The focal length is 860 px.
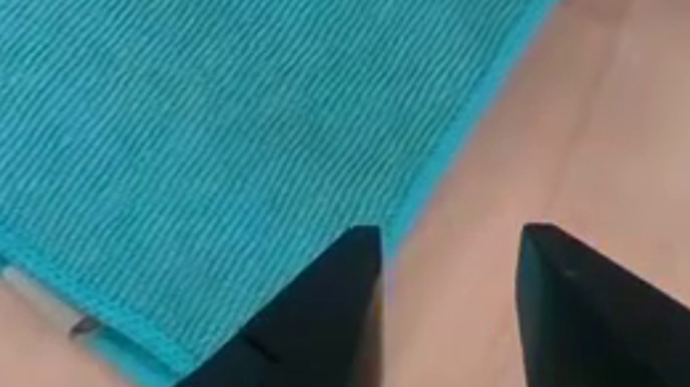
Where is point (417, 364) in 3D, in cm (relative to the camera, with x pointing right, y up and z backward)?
(1.6, -3.8, -19.5)

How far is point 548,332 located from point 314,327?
27 mm

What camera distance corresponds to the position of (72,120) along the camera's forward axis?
7.62 inches

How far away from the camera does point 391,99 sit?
0.683ft

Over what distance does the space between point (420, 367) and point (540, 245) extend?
0.347ft

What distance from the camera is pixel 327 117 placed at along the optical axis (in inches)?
8.04

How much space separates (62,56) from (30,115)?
1.5cm

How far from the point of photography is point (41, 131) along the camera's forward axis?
192mm

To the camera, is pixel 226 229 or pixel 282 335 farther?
pixel 226 229

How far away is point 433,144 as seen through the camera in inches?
8.15

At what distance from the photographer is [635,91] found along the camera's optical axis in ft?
0.73

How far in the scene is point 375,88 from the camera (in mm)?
208

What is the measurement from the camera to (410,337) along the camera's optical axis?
0.20m

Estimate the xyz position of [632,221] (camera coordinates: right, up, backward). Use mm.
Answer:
(71, -7, -213)

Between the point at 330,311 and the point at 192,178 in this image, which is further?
the point at 192,178

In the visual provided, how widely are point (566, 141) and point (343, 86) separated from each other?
0.190 ft

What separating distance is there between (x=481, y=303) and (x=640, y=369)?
5.28 inches

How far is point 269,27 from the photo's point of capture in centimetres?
20.7

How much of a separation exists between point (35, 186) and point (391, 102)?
8.4 centimetres

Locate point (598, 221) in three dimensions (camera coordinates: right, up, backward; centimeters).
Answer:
(6.2, -0.7, -21.1)
